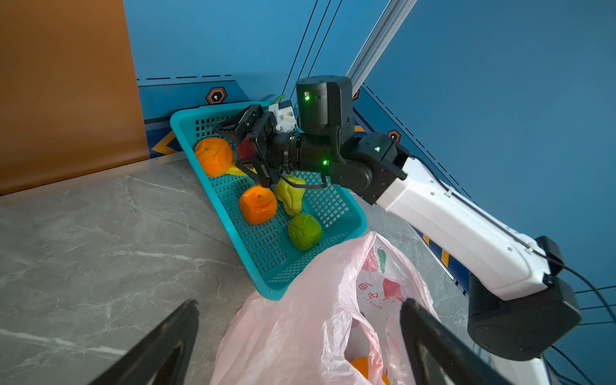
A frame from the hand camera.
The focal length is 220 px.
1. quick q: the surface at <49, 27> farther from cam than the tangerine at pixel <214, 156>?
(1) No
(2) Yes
1
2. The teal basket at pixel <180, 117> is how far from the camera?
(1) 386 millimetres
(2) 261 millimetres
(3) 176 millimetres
1
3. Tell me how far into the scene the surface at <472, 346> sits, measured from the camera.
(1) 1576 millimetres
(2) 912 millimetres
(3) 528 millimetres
3
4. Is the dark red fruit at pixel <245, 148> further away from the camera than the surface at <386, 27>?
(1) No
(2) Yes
1
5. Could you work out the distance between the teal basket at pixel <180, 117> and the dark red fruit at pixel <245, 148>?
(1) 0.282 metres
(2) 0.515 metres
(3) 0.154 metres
3
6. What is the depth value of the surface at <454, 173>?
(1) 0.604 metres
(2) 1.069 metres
1
